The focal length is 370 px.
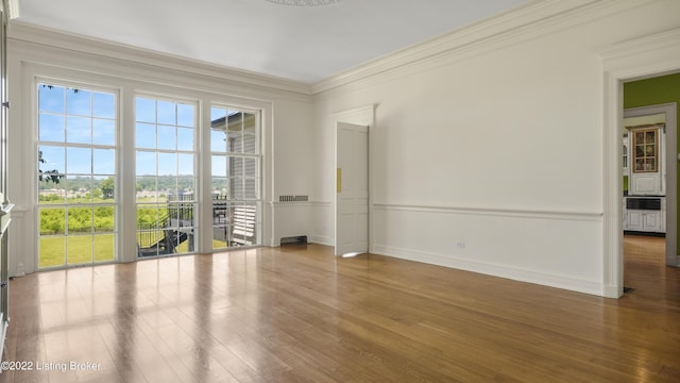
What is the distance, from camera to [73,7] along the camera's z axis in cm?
441

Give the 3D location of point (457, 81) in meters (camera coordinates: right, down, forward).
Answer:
(1.69, -1.58, 5.36)

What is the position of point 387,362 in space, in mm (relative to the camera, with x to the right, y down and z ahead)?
(311, 1121, 2443)

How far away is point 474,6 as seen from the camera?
4.36 meters

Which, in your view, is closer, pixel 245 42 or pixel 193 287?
pixel 193 287

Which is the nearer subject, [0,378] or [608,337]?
[0,378]

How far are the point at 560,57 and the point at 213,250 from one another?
6057mm

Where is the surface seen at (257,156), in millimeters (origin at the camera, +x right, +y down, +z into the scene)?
(-1661, -697, 7500)

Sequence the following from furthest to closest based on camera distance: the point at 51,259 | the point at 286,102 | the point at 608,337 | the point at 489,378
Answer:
1. the point at 286,102
2. the point at 51,259
3. the point at 608,337
4. the point at 489,378

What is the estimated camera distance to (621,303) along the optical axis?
3660mm

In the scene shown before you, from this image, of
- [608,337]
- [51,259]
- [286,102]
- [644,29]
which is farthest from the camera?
[286,102]

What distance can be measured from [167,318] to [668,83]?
7319 mm

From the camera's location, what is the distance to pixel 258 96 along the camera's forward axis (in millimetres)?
7270

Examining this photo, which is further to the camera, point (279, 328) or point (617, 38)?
point (617, 38)

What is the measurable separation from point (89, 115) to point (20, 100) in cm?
84

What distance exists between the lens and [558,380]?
2195 millimetres

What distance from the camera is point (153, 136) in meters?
6.27

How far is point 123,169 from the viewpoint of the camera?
5.87 m

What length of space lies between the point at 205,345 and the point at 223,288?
1.59 meters

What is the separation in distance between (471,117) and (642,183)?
677 centimetres

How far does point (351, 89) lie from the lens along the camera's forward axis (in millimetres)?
7078

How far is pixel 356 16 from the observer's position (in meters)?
4.61

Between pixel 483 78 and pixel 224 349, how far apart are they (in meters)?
4.53
